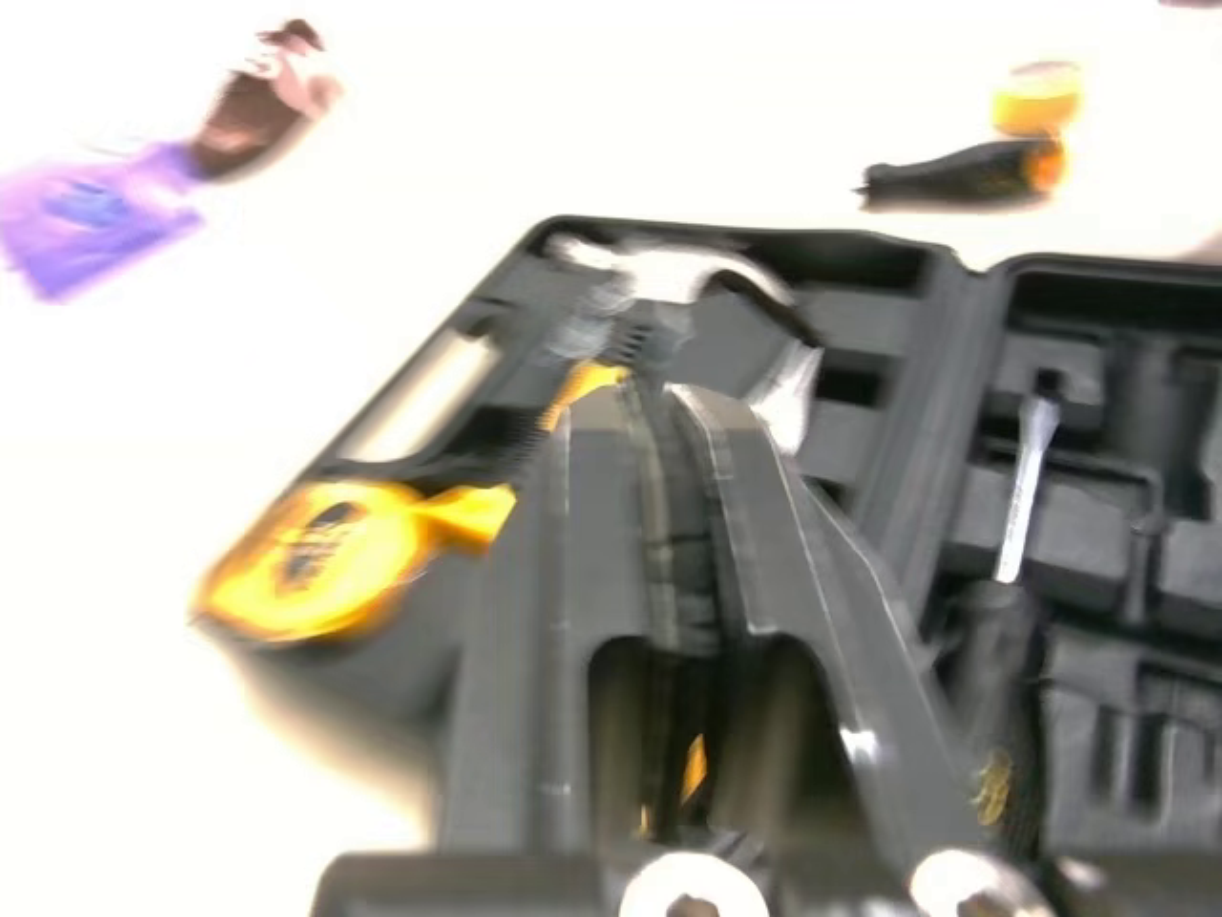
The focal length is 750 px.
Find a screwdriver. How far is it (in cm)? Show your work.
Position in the image: (995, 667)
Edges: (958, 611), (1045, 615)
Apparent span = sqrt((1045 - 958)^2 + (615 - 611)^2) = 87 px
Physical span ≈ 2.1 cm
Depth = focal length * physical span / apparent span = 750 * 2.1 / 87 = 18.1 cm
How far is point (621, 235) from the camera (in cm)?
30.7
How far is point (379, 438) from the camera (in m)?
0.26
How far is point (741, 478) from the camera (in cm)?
6.8
